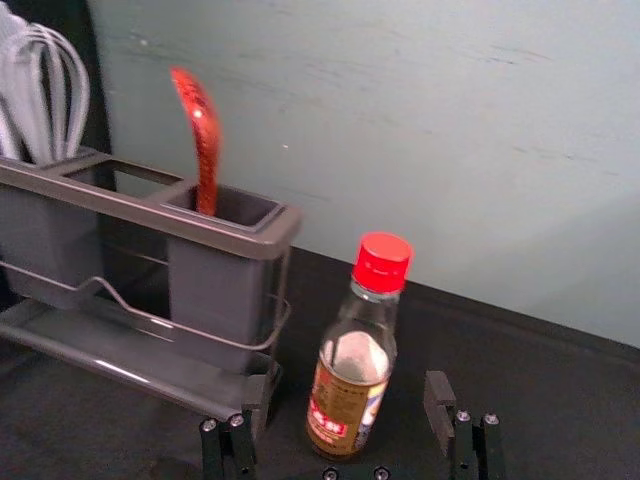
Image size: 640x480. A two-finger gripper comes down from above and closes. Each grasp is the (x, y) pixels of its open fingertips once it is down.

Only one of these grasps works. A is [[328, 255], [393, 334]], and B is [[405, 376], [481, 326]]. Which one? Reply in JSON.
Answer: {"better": "A", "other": "misses"}

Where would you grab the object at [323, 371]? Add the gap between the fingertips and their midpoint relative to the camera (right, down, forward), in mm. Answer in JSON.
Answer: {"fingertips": [[327, 283], [415, 314]], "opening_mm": 51, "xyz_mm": [29, 32, 222]}

